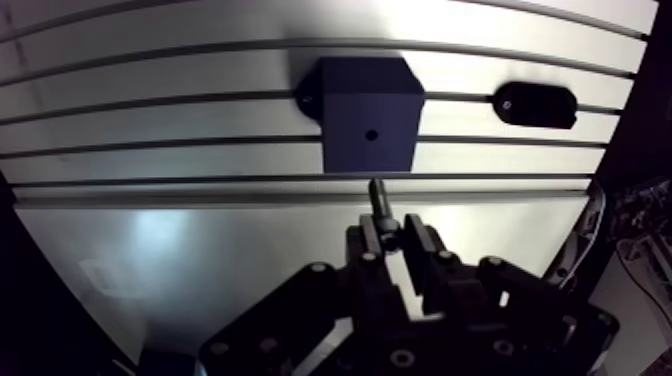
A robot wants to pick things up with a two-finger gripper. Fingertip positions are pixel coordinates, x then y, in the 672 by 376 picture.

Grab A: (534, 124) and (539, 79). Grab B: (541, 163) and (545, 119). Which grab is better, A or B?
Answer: A

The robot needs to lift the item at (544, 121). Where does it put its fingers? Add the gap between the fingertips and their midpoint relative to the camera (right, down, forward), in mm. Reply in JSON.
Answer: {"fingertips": [[537, 132], [541, 69]], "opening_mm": 77, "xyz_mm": [222, -91, 338]}

